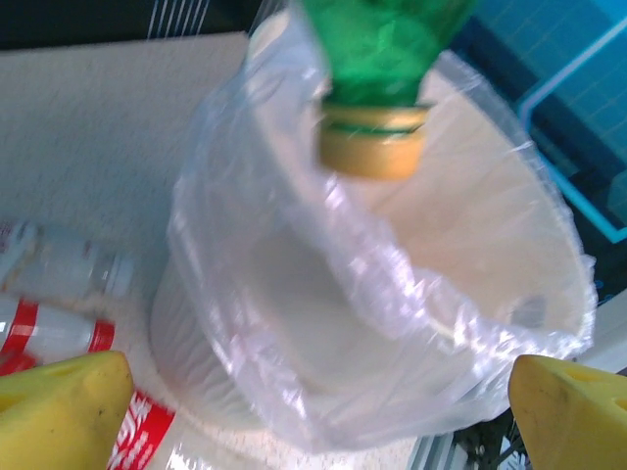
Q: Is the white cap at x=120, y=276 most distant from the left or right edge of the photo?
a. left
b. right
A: b.
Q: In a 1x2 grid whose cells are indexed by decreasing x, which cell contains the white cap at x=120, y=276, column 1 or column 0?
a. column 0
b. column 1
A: b.
